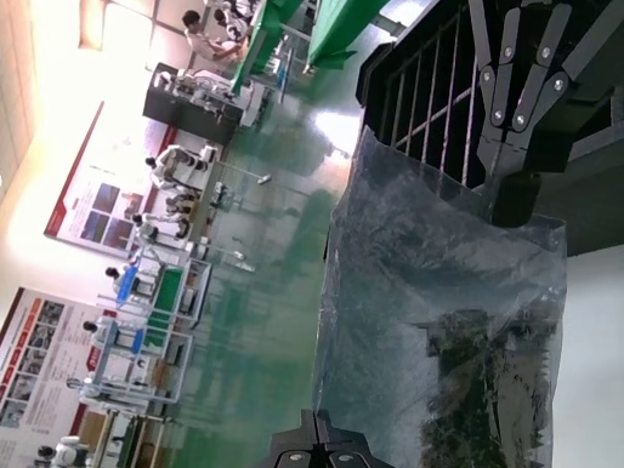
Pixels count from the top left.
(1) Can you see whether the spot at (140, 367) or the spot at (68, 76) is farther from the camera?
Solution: The spot at (68, 76).
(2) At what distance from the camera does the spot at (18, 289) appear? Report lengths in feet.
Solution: 20.9 feet.
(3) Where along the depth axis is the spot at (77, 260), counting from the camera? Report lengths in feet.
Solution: 21.9 feet.
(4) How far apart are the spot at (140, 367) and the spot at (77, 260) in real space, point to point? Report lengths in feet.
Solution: 6.0 feet.
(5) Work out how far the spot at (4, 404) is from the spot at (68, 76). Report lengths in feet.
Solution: 15.9 feet.
